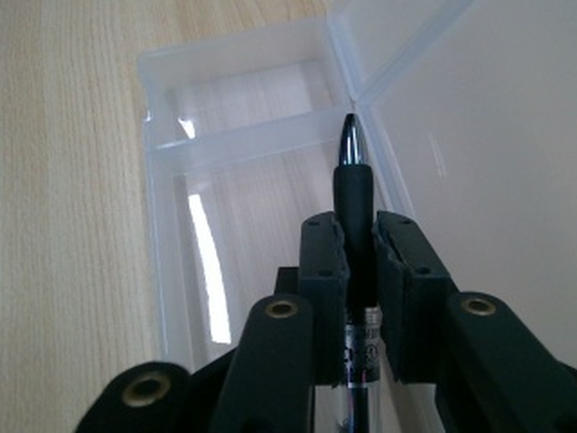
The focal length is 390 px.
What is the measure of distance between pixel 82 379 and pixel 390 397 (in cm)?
9.6

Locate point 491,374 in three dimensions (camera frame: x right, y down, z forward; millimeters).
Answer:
(28, 22, 52)

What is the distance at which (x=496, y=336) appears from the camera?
5.9 centimetres

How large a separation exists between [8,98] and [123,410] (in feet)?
0.554

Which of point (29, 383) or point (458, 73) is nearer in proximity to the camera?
point (29, 383)

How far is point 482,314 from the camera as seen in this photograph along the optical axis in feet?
0.212

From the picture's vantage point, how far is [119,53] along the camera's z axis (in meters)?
0.176

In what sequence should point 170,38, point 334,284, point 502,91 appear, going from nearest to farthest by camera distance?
point 334,284
point 502,91
point 170,38

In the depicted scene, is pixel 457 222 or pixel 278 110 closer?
pixel 457 222

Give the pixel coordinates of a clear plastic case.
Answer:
[238, 163]

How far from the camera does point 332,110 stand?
0.504 ft

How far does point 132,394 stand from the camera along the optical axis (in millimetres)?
56

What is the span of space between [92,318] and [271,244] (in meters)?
0.063

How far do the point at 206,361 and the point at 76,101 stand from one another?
119 millimetres

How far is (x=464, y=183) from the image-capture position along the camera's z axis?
0.137 m

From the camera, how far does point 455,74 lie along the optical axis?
154 mm

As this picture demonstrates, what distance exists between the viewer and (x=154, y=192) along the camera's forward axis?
0.150 metres

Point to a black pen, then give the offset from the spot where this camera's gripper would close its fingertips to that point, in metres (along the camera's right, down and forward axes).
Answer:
(354, 193), offset (-0.001, -0.012, -0.010)

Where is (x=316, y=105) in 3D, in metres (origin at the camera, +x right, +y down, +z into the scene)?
(0.011, -0.044, 0.156)
